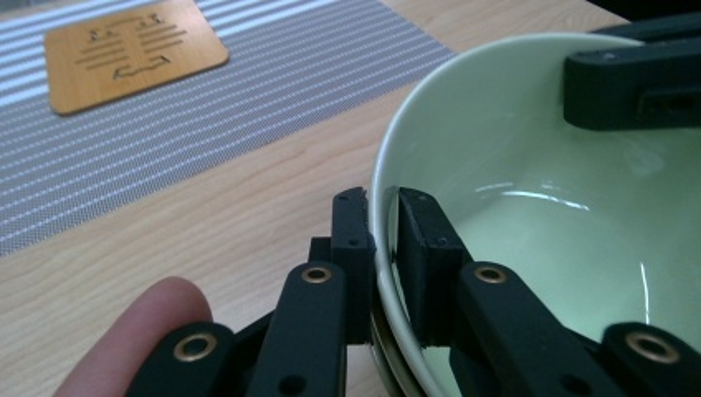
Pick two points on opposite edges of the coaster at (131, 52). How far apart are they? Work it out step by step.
Physical size: about 13.7 cm
Edge pixels: (48, 76), (206, 24)
Size in the image = sqrt((206 - 48)^2 + (76 - 24)^2) = 166 px
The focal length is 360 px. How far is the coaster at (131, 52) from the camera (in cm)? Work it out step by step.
Distance from the camera = focal length * physical size / size in the image = 360 * 13.7 / 166 = 29.7 cm
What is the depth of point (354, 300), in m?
0.077
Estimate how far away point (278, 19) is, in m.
0.345
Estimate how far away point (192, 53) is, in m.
0.309
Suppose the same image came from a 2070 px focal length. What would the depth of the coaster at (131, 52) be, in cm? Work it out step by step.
Distance from the camera = focal length * physical size / size in the image = 2070 * 13.7 / 166 = 170.8 cm
